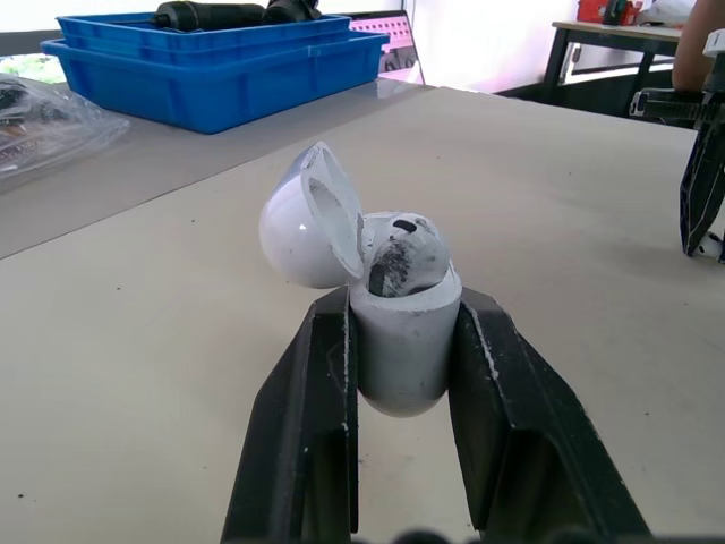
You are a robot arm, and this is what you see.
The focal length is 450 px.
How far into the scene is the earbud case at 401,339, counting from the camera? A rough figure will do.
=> About 73 mm from the camera.
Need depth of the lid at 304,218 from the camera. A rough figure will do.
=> It's roughly 66 mm from the lens.
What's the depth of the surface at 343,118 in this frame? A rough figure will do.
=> It's 482 mm away.
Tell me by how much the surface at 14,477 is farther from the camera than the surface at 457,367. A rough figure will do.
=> My estimate is 51 mm.
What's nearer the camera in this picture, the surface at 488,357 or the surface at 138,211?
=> The surface at 488,357 sits closer.
